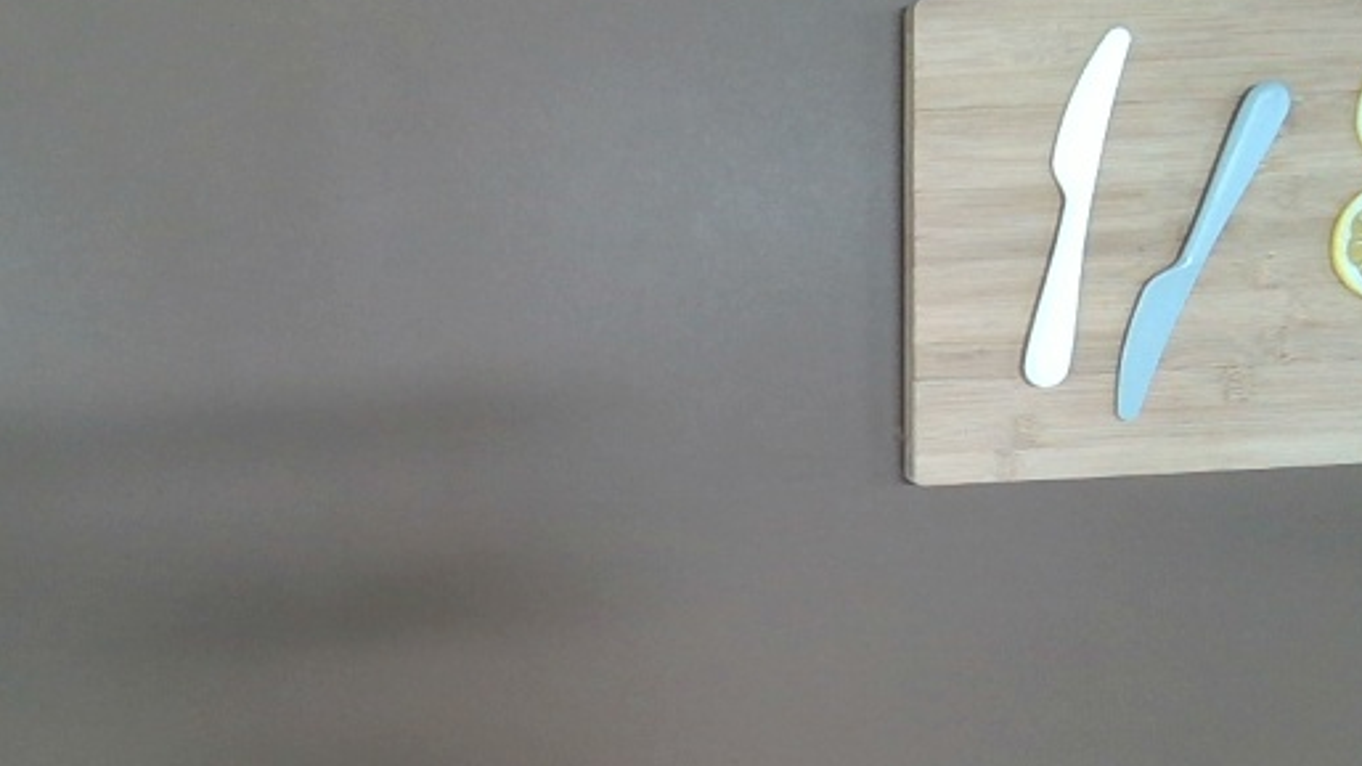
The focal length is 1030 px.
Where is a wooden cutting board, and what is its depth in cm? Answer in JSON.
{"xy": [1289, 369], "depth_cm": 51.8}
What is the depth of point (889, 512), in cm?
54.2
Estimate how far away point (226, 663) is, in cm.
55.5
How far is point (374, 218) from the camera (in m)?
0.512
